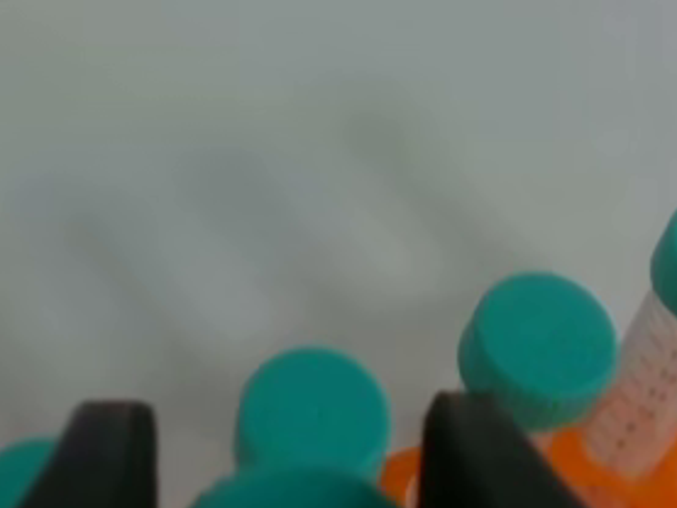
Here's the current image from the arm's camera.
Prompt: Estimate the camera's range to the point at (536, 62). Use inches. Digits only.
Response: 15.5

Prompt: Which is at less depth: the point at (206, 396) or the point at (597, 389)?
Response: point at (597, 389)

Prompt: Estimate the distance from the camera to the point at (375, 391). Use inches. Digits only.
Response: 8.1

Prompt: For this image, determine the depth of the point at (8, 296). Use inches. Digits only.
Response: 13.0

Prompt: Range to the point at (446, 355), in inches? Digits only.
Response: 13.3

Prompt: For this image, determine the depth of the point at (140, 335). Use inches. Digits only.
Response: 12.9

